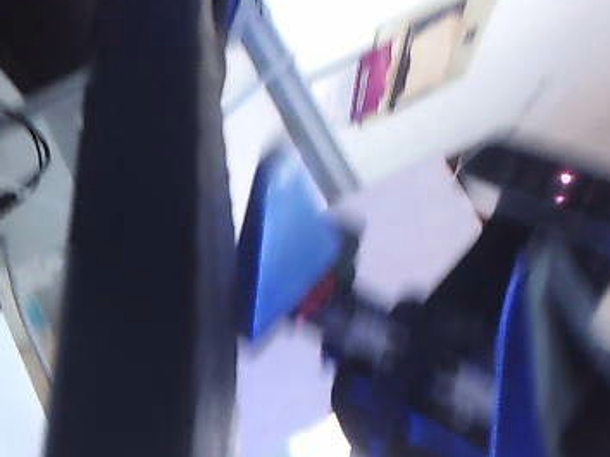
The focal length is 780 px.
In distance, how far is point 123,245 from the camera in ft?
0.25

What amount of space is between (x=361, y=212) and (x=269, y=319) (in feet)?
1.86

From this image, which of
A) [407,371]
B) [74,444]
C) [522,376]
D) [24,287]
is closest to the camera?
[74,444]

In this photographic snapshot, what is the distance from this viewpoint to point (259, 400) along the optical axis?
745mm

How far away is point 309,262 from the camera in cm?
24.6

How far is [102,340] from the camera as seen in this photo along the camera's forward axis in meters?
0.07

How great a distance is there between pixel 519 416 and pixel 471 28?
56.39 inches

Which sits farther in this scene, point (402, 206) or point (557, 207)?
point (402, 206)

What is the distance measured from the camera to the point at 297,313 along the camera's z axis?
26.7 centimetres

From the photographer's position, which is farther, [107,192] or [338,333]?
[338,333]

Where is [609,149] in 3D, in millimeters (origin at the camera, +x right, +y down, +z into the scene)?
(1253, -322, 3384)

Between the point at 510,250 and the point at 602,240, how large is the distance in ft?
0.10

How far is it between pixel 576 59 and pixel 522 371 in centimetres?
205.6

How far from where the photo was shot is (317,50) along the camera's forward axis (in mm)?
1274

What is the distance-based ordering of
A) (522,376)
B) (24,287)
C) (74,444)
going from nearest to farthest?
(74,444) → (522,376) → (24,287)

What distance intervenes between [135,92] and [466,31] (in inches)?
60.09

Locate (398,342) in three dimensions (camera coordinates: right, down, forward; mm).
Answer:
(32, 38, 265)

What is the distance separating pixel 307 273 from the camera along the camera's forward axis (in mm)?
249

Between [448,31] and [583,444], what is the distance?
136.2 cm

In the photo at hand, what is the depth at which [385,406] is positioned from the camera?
255mm

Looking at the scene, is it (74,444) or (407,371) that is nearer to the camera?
(74,444)

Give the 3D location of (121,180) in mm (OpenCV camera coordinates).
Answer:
(-19, -5, 80)

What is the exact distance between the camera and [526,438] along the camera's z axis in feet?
0.63
